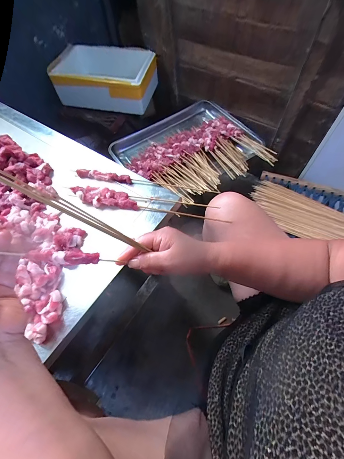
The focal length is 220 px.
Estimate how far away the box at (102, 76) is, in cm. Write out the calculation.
Opposite edges: (47, 72), (157, 82)
Actual span ≈ 40.6 cm
Apparent span = √((157 - 47)² + (82 - 72)²) = 110 px
Distance = focal length · actual span / apparent span = 220 · 40.6 / 110 = 81.2 cm
